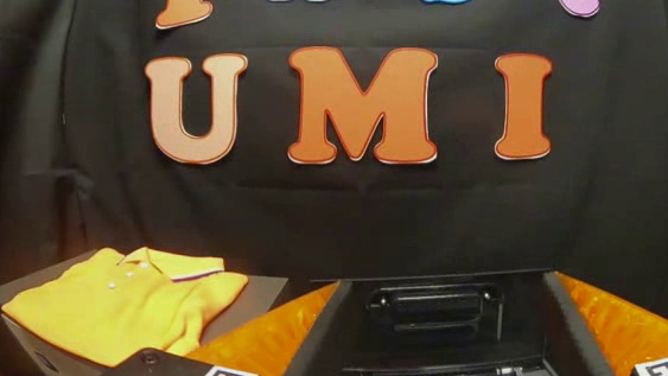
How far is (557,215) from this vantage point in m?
0.910

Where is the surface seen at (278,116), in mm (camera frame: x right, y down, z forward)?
(-142, -193, 928)

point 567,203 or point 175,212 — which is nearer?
point 567,203

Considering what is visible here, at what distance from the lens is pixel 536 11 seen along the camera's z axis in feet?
2.670

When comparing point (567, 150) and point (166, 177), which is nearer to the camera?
point (567, 150)

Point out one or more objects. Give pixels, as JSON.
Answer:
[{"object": "folded yellow polo shirt", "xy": [122, 303]}, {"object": "dark box", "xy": [33, 363]}]

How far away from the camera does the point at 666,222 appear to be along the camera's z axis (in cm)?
87.8

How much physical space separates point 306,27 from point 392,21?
0.220 metres

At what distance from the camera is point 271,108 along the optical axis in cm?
92.7

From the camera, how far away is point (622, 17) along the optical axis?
78.7 centimetres

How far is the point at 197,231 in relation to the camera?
103.7 cm

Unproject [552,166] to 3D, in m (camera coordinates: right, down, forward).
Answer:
(0.565, -0.049, 0.884)

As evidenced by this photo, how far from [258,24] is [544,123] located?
2.664 ft

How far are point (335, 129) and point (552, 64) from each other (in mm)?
607

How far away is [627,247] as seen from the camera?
0.908 meters

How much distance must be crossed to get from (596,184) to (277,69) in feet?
3.061

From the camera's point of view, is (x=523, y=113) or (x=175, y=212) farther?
(x=175, y=212)

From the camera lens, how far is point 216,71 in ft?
3.038
